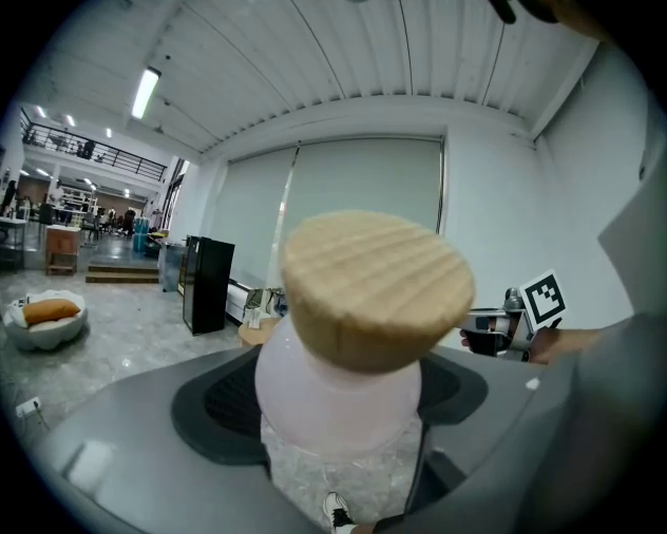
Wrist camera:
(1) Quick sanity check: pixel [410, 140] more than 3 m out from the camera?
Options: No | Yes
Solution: No
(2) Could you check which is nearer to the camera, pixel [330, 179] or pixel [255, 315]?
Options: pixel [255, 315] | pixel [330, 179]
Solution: pixel [255, 315]
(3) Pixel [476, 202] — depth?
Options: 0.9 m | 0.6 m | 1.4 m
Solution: 0.9 m
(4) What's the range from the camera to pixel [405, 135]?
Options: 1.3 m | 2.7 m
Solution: 1.3 m
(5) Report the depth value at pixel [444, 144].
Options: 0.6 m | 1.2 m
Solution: 1.2 m
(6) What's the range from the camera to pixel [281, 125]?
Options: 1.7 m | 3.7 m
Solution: 1.7 m
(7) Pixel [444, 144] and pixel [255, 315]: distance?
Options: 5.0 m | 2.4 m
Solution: 2.4 m
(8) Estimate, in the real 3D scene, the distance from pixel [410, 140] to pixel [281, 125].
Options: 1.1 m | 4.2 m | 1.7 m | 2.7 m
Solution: 1.7 m
